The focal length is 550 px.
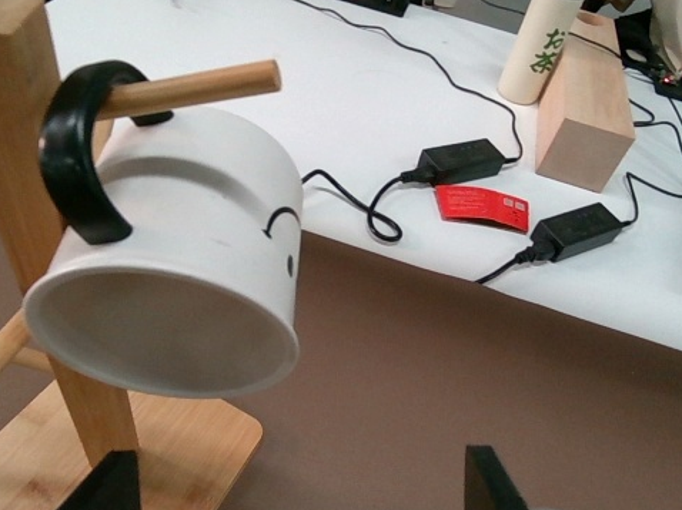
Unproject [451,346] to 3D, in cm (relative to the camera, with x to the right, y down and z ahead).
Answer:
(10.5, 8.7, 52.5)

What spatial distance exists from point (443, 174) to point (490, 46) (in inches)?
18.07

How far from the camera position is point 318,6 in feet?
3.298

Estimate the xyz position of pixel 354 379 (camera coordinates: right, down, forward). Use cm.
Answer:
(1.2, 10.9, 48.2)

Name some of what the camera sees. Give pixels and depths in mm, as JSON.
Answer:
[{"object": "white side table", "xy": [350, 103], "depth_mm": 802}, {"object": "cup", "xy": [164, 269], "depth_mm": 164}]

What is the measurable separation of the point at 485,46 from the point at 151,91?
96.2cm

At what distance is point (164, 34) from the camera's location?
843 mm

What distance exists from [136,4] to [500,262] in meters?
0.711

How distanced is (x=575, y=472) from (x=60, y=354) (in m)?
0.418

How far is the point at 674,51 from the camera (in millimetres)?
1451

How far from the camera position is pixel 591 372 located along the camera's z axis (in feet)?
1.745

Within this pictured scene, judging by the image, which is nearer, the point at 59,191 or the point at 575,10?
the point at 59,191

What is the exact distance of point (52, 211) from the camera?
7.73 inches

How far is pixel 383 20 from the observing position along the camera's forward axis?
3.313ft

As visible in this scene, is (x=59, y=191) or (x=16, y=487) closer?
(x=59, y=191)

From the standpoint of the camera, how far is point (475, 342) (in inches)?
20.96

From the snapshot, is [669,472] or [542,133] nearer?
[669,472]

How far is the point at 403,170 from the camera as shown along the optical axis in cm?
71.4
